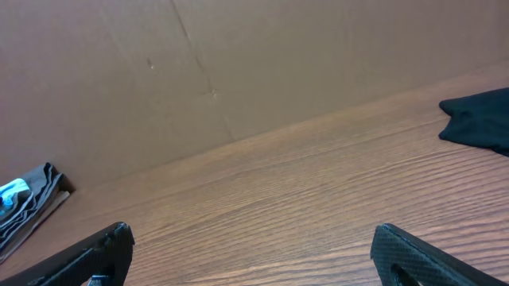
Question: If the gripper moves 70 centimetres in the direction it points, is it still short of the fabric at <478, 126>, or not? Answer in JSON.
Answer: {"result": false}

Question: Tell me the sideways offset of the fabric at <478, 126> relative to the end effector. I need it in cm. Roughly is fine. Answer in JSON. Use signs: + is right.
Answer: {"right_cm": 33}

